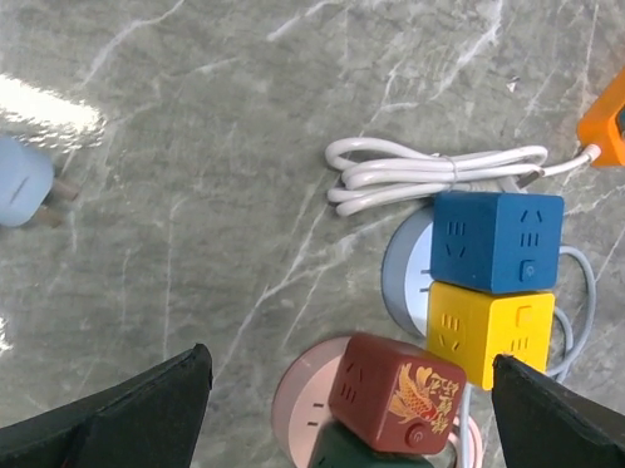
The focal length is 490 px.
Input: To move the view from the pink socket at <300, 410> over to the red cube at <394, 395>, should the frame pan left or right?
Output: right
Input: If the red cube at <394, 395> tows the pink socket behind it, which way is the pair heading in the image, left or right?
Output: right
